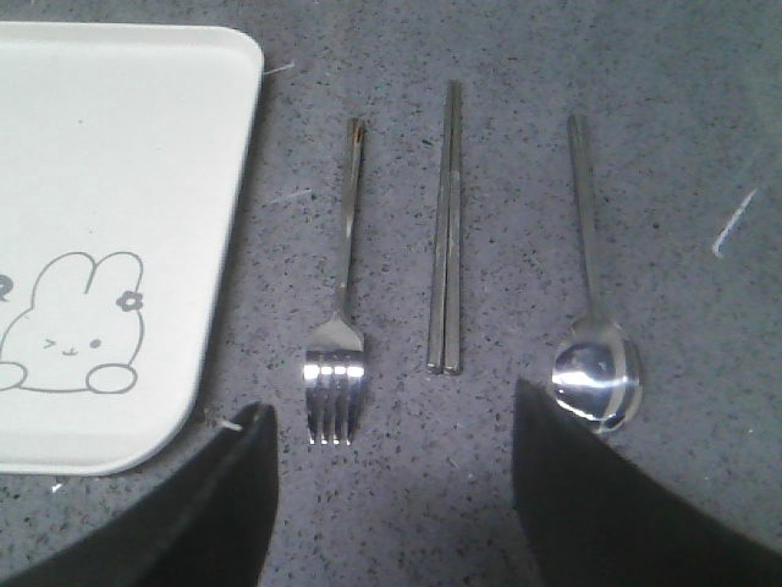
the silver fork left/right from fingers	left 26 mm
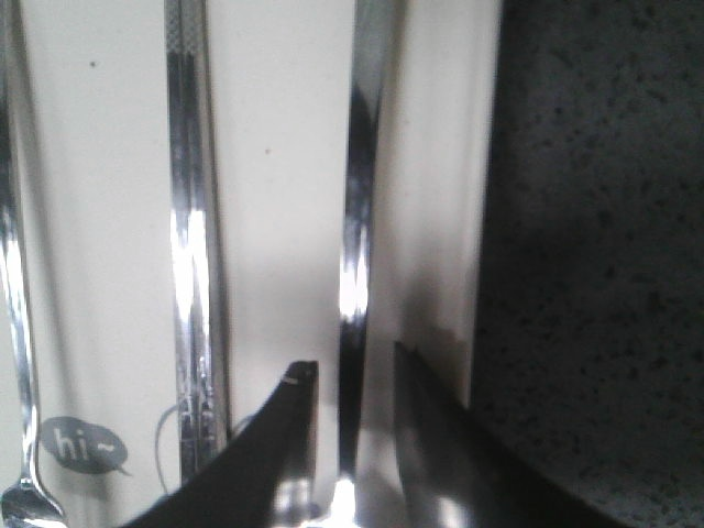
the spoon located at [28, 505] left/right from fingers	left 102 mm
